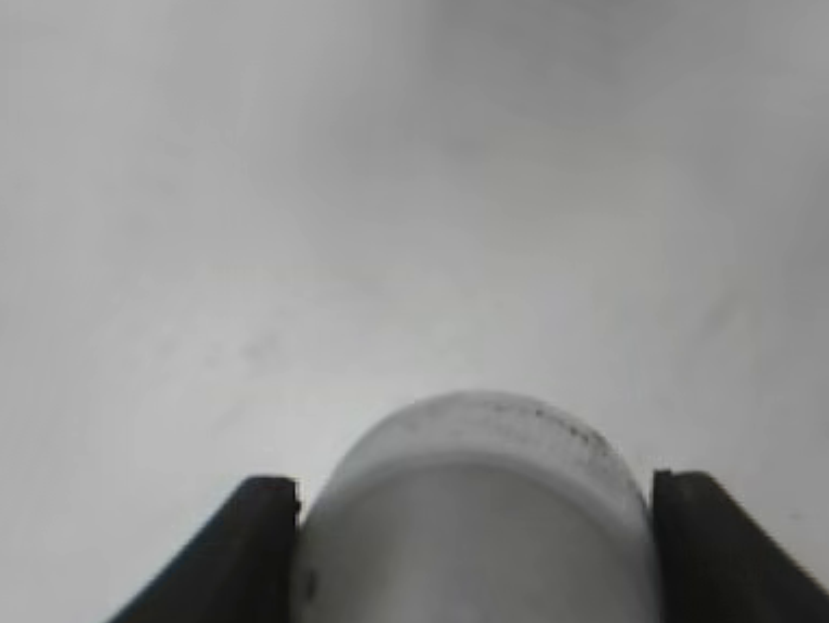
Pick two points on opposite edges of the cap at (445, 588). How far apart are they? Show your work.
Actual size ≈ 3.7 cm
Edges: (294, 588), (656, 588)
Size in the image = 656 − 294 = 362 px
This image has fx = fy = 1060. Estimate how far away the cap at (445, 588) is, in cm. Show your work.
Distance = focal length × actual size ÷ size in the image = 1060 × 3.7 ÷ 362 = 10.8 cm
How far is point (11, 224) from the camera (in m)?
0.201
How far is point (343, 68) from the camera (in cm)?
19.3
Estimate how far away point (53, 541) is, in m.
0.216
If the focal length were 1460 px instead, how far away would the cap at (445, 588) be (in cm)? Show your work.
Distance = focal length × actual size ÷ size in the image = 1460 × 3.7 ÷ 362 = 14.9 cm
